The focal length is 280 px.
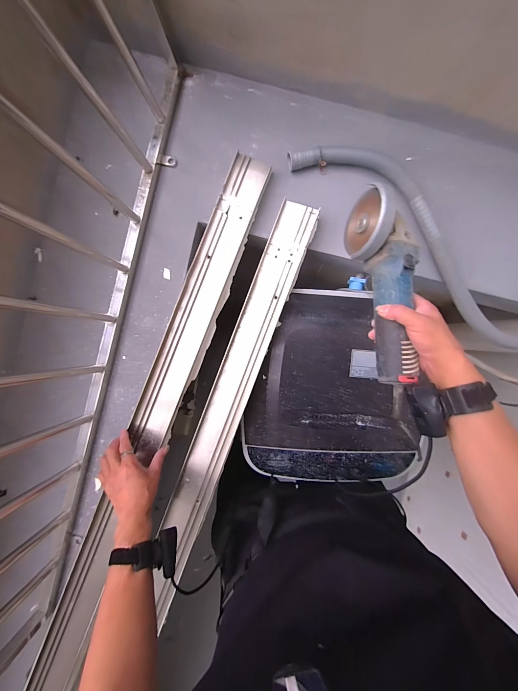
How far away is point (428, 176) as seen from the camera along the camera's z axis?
26.59 inches

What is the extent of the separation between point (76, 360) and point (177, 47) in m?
0.67

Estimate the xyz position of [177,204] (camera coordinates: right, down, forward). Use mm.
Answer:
(-172, -296, 581)

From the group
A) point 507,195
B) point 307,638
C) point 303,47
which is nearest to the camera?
point 307,638

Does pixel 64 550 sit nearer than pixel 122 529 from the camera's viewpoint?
No

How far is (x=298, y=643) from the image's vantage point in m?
0.25

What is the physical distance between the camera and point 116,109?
59.2cm

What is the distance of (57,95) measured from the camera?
1.646 feet

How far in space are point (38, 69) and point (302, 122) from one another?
0.48 meters

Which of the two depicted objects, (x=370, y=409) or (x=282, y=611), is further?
(x=370, y=409)

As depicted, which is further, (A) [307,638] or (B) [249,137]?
(B) [249,137]

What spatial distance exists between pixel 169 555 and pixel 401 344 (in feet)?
1.67

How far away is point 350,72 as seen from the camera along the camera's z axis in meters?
0.52

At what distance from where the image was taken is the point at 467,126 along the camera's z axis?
22.39 inches

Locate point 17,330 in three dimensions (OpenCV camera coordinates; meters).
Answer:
(-0.495, -0.031, 0.566)

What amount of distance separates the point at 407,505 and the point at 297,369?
1.16 m

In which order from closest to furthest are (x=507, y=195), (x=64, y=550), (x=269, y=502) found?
(x=269, y=502), (x=64, y=550), (x=507, y=195)

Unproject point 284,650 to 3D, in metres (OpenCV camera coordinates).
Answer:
(0.023, 0.277, 0.251)

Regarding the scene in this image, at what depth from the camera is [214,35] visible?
20.38 inches

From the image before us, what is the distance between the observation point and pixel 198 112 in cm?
57.7

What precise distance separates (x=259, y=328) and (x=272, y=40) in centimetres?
51.6

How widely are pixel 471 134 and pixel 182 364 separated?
0.78m

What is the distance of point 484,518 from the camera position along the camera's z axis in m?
0.33
